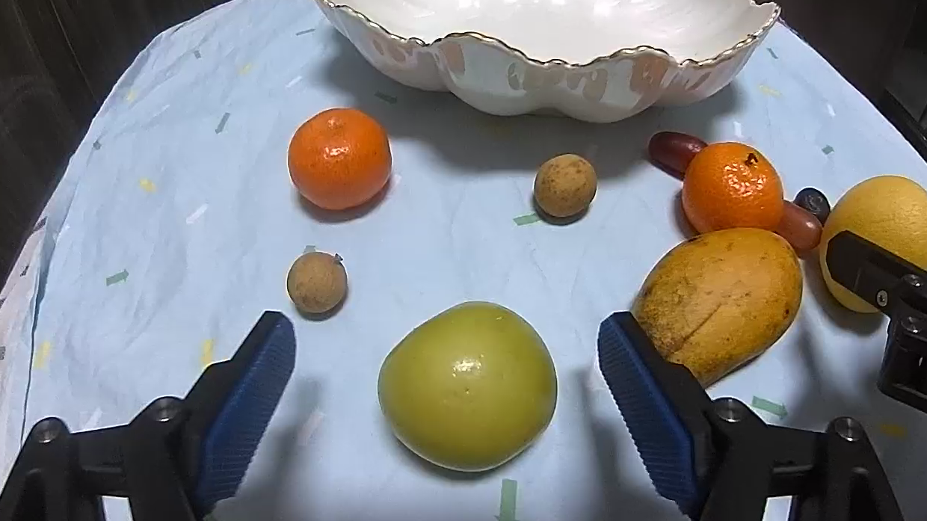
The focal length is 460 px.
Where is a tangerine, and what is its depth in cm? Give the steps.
Location: (340, 157)
Edge pixels: (288, 159), (390, 159)
Size in pixels = 390 - 288 = 102 px
True size: about 4.3 cm
Depth = focal length * true size / size in pixels = 460 * 4.3 / 102 = 19.4 cm
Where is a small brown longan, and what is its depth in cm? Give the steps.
Location: (315, 282)
Edge pixels: (316, 251), (316, 314)
Size in pixels = 314 - 251 = 63 px
True size: about 2.3 cm
Depth = focal length * true size / size in pixels = 460 * 2.3 / 63 = 16.8 cm
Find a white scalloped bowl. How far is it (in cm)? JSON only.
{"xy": [564, 9], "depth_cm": 32.0}
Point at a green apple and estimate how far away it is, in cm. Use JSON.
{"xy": [469, 386], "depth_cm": 10.0}
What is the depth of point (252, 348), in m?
0.092
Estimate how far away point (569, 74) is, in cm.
16.8
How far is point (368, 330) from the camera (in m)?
0.158
